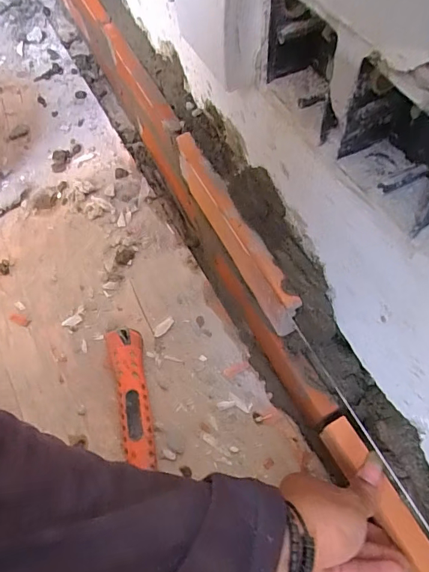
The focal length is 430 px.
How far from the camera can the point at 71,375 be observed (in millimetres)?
463

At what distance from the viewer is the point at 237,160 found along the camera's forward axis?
0.40 m

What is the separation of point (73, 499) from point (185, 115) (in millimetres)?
388

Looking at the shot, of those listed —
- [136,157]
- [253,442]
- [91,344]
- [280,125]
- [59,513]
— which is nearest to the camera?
[59,513]

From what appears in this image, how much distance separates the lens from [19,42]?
769mm

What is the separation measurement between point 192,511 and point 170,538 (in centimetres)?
1.7

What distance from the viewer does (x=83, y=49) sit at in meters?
0.77

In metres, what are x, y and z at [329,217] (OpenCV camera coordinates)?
(0.081, -0.048, 0.299)

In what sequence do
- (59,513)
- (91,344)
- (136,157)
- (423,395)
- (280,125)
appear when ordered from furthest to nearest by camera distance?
(136,157), (91,344), (280,125), (423,395), (59,513)

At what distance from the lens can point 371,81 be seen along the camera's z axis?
0.22m

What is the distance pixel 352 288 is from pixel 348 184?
0.267 feet

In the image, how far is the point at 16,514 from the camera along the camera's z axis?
18.9 centimetres

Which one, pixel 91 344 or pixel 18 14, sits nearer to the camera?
pixel 91 344

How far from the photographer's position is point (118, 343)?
0.45m

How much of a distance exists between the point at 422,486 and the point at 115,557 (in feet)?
0.80

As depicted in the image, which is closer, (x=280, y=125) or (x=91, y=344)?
(x=280, y=125)

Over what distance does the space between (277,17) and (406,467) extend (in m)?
0.34

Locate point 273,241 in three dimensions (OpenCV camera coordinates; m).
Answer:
(0.051, -0.038, 0.367)

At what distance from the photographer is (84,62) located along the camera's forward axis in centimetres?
74.9

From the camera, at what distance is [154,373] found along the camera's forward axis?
453mm

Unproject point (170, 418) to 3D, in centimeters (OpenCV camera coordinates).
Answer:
(-4.4, 13.4, 43.0)

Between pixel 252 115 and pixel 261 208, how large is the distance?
3.13 inches

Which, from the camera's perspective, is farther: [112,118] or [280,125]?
[112,118]
